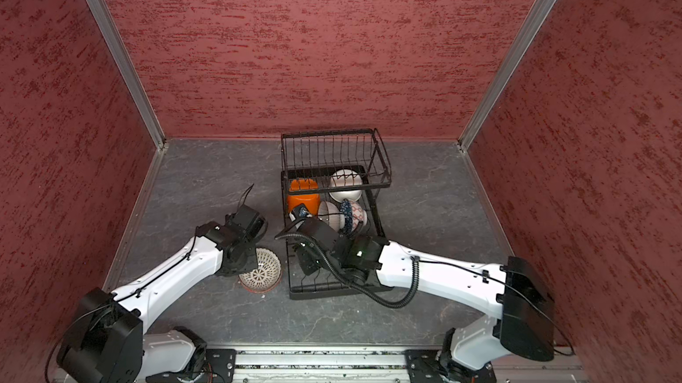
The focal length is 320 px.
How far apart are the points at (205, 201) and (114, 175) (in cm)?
28.5
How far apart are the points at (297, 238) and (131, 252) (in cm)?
61.3
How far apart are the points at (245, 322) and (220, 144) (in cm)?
65.8
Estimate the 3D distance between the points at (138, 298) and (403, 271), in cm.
39.7
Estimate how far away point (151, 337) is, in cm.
54.6
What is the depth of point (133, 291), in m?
0.453
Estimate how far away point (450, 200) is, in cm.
107.3
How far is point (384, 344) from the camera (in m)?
0.791
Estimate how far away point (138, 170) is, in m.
1.124
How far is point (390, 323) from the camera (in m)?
0.820
